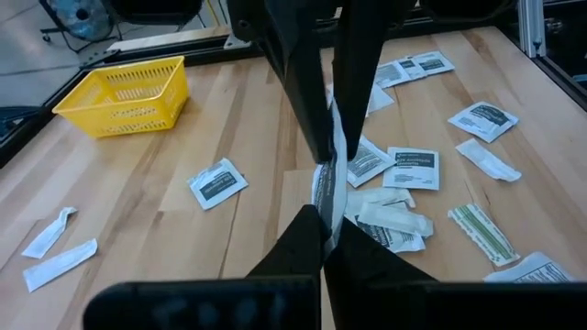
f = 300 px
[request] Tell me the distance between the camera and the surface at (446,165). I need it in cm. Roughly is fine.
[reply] 28
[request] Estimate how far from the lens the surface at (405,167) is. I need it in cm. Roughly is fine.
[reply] 29
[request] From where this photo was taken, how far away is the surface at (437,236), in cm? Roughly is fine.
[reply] 24
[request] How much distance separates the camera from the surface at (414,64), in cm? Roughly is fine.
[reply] 41
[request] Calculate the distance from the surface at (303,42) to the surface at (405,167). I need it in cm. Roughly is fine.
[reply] 22
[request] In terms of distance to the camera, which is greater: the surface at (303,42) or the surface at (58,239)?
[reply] surface at (58,239)
